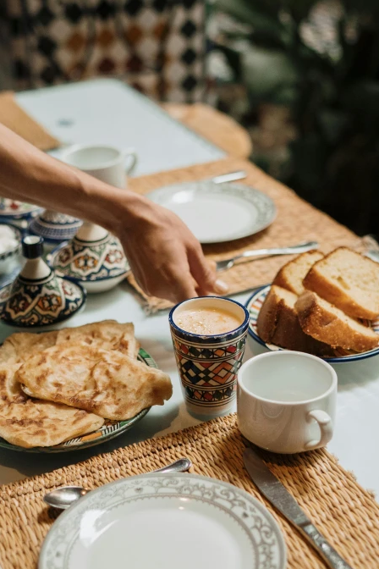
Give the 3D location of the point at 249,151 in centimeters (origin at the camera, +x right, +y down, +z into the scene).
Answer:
(22, -50, 258)

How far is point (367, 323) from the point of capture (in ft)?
3.82

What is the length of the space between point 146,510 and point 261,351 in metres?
0.43

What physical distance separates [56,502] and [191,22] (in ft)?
11.4

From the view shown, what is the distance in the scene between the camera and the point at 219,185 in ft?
5.57

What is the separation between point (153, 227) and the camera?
1.18 metres

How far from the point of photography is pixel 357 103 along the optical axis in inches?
127

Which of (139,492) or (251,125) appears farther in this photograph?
(251,125)

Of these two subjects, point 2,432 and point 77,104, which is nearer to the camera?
point 2,432

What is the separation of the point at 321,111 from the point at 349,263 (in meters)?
2.21

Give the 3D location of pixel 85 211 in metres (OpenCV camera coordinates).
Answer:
(-0.18, -0.13, 1.20)

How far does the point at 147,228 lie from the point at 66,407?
0.37 metres

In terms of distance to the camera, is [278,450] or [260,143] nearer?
[278,450]

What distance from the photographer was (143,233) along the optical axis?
46.6 inches

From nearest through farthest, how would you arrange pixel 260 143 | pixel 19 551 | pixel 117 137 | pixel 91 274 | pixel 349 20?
pixel 19 551
pixel 91 274
pixel 117 137
pixel 349 20
pixel 260 143

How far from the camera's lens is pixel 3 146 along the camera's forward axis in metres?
1.10

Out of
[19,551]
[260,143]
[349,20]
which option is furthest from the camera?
[260,143]

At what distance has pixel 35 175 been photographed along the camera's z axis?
113 cm

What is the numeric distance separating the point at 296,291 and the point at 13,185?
0.51 m

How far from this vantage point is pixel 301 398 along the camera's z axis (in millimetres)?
939

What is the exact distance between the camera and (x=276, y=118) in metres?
4.61

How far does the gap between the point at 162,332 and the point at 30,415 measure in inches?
14.2

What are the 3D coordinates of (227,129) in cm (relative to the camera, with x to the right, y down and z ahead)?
(15, -61, 273)
